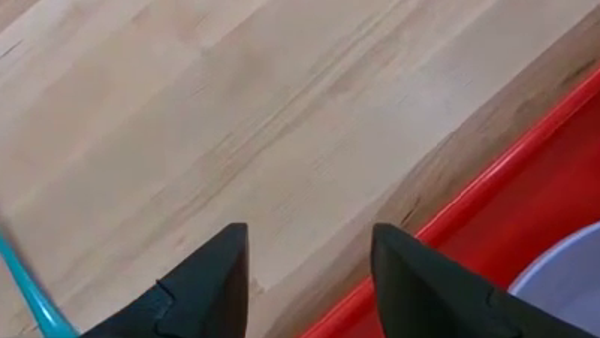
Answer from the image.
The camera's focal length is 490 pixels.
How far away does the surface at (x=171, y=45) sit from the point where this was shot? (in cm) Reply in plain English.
It's roughly 28.8 cm from the lens.
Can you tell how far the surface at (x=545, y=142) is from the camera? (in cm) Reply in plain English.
30.1 cm, roughly.
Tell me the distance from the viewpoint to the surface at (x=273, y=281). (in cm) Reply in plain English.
29.5 cm or so.
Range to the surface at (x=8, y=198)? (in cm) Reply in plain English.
The surface at (x=8, y=198) sits about 27.8 cm away.
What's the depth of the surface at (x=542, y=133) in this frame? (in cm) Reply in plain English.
29.2 cm.
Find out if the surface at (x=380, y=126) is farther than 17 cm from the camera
yes
